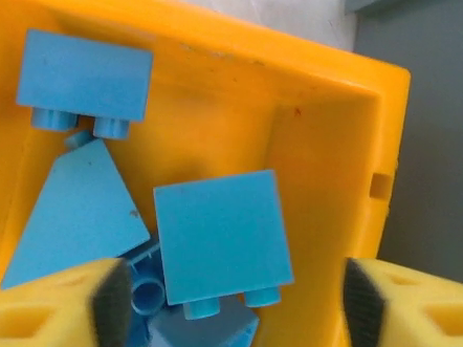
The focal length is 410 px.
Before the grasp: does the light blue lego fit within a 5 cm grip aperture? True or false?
true
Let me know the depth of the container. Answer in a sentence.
Its depth is about 14.0 cm.
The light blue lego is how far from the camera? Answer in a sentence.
It's about 11.2 cm away.
